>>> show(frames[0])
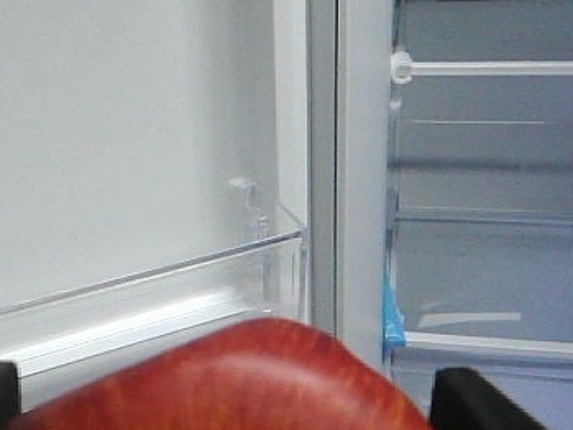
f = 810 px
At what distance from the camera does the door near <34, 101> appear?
Around 44.4 cm.
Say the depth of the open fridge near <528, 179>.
Roughly 107.9 cm.
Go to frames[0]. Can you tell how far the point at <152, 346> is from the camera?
51.2 cm.
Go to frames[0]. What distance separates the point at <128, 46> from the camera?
It's about 45.9 cm away.
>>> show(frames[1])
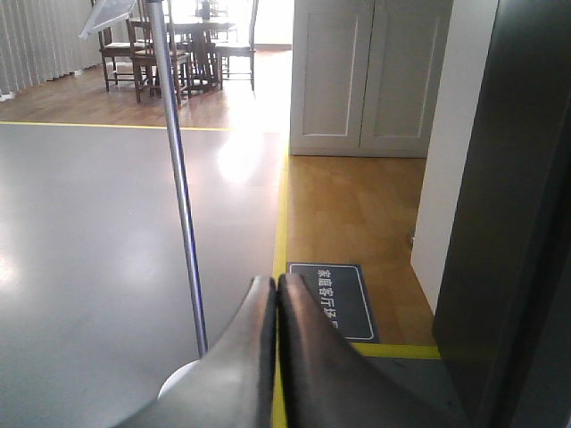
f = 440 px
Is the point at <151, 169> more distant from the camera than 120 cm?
Yes
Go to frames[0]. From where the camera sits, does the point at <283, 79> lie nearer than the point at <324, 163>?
Yes
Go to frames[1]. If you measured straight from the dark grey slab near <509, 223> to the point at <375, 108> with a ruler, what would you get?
Best guess: 199.0 cm.
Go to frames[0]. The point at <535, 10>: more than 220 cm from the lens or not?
No
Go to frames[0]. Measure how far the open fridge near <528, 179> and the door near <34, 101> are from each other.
Somewhere around 78.1 cm.
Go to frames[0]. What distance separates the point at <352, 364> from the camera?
It's 9.4 cm away.
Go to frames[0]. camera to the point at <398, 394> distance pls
The depth is 9.9 cm.
